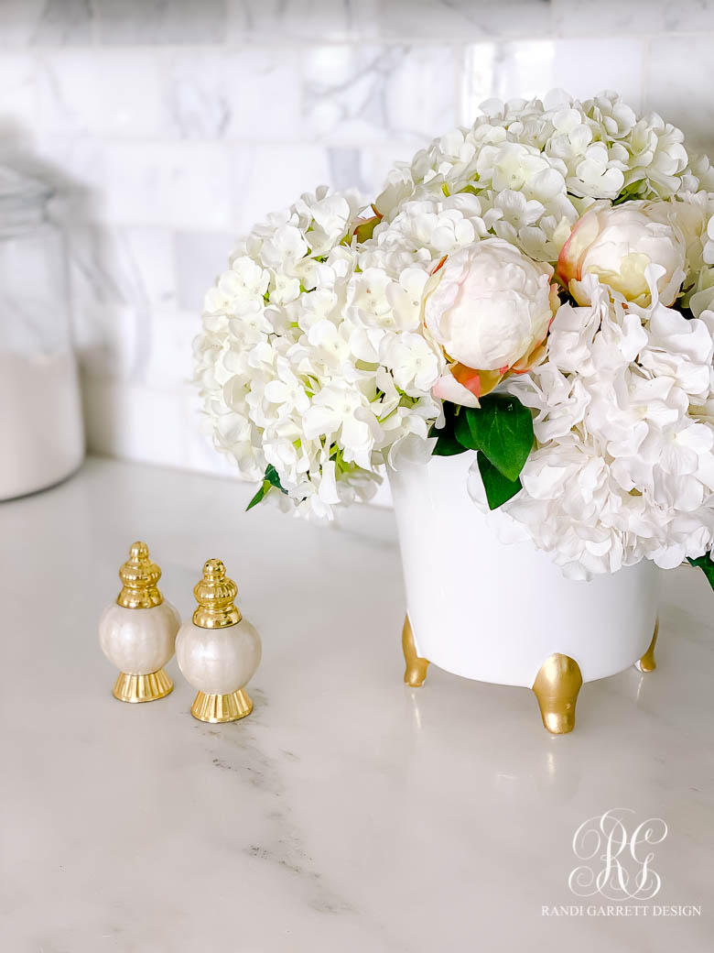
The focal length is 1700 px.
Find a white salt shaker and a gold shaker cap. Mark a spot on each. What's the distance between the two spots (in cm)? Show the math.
White salt shaker: at (218, 649), depth ≈ 96.0 cm
Gold shaker cap: at (215, 597), depth ≈ 96.3 cm
Gap in the image plane ≈ 2.9 cm
Depth gap = 96.3 − 96.0 = 0.3 cm
Distance = √(gap in the image plane² + depth gap²) = √(2.9² + 0.3²) = 2.9 cm
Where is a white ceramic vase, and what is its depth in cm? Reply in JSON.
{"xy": [508, 598], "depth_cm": 93.0}
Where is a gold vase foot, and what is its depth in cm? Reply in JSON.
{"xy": [557, 692], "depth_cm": 94.9}
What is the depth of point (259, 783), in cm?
93.6
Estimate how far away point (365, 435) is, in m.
0.843
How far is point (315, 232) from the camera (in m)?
0.913
